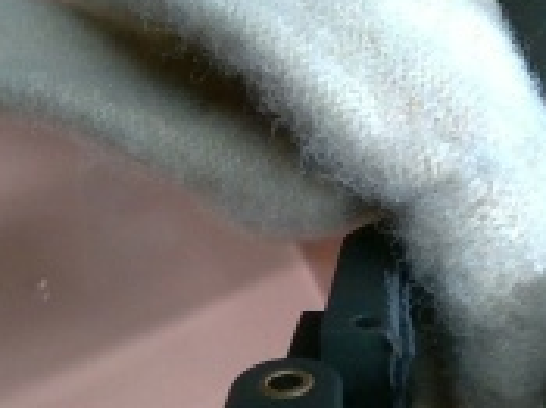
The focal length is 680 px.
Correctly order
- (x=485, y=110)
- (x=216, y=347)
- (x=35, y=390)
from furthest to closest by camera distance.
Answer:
(x=216, y=347) > (x=35, y=390) > (x=485, y=110)

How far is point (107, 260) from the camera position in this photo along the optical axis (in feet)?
0.76

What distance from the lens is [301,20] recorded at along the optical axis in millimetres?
82

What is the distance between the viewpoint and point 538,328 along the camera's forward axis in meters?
0.08

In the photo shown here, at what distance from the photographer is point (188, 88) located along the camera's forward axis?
0.278ft

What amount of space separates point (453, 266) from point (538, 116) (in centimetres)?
2.8

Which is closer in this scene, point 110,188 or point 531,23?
point 531,23

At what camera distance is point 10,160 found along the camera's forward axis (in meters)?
0.23

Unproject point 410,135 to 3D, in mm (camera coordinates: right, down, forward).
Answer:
(18, -9, 87)

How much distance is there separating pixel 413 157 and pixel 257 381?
1.32 inches

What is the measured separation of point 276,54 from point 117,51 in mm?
20

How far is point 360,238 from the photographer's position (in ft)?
0.31

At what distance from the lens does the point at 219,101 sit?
0.279 ft

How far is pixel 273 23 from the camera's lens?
3.08 inches

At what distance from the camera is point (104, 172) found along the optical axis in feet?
0.78

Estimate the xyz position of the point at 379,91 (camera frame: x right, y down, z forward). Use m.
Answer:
(0.013, -0.014, 0.083)

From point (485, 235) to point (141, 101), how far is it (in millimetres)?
43

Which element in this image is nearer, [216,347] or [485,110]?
[485,110]

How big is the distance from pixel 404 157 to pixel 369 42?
15mm

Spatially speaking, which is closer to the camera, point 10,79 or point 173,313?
point 10,79

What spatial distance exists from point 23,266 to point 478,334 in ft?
0.56

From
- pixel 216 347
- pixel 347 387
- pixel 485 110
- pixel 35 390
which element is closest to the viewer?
pixel 347 387

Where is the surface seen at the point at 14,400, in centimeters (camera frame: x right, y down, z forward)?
(-7.1, 5.6, 20.7)
